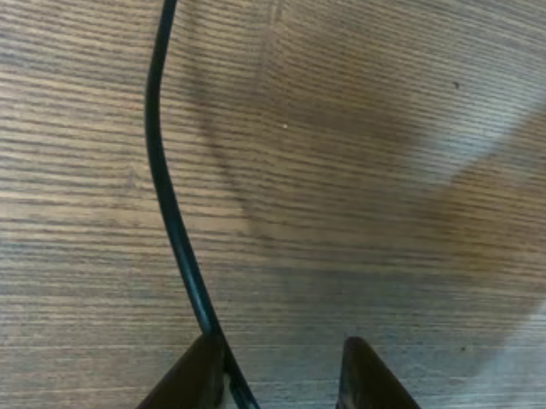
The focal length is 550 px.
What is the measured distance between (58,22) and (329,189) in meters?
0.11

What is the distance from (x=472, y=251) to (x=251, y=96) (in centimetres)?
12.1

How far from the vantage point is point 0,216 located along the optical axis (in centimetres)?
16.4

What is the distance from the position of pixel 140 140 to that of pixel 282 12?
0.06m

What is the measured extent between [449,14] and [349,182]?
77 mm

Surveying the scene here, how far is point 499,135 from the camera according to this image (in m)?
0.23

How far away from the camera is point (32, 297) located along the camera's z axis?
0.17m

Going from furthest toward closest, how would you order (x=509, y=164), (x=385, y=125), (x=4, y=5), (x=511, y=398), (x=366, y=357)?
(x=511, y=398) > (x=509, y=164) > (x=385, y=125) > (x=4, y=5) > (x=366, y=357)

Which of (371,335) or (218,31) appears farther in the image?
(371,335)

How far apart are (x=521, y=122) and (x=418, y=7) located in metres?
0.07

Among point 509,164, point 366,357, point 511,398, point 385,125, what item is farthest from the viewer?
point 511,398

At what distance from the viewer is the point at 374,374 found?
7.7 cm

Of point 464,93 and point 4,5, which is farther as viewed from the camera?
point 464,93

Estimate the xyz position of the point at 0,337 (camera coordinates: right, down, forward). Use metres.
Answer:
(-0.083, 0.040, 0.171)

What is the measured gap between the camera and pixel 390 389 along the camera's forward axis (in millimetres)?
73

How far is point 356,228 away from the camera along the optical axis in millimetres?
211

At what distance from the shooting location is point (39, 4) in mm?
155

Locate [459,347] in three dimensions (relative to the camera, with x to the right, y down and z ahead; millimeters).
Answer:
(83, 63, 244)

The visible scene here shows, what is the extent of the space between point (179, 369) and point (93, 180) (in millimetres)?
106

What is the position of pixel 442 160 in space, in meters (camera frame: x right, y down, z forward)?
(0.069, -0.018, 0.220)

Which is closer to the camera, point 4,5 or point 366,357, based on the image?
point 366,357

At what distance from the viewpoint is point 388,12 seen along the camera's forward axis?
197 millimetres

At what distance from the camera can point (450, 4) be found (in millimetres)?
207
